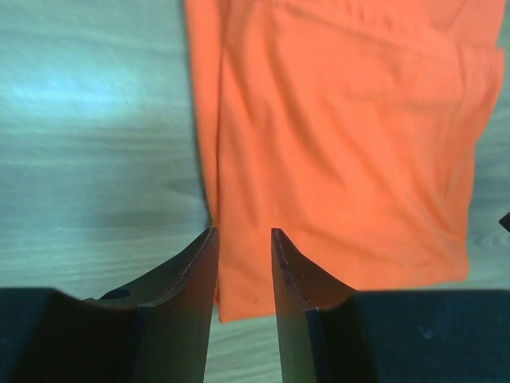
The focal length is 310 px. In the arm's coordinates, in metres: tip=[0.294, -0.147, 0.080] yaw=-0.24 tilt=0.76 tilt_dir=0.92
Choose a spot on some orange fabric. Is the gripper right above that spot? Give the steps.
Orange fabric: pixel (344, 111)
Where the gripper would land: (215, 208)
Offset right in the image: about 0.090 m
Offset up in the image: about 0.062 m
Image right, in the arm's axes = (cos(yaw), sin(yaw)) = (cos(-0.24), sin(-0.24)) = (0.971, -0.238)
Image up, in the arm's axes = (-sin(yaw), cos(yaw)) = (0.238, 0.971)
Move = offset right * image right + offset up * image up = 0.090 * (0.971, -0.238) + 0.062 * (0.238, 0.971) = (0.102, 0.039) m
Target = tip + move = (0.294, -0.147) + (0.102, 0.039) = (0.396, -0.108) m
Distance to move = sqrt(0.102^2 + 0.039^2) = 0.109 m
Lined up (within 0.02 m)? 0.109 >= 0.02, so no
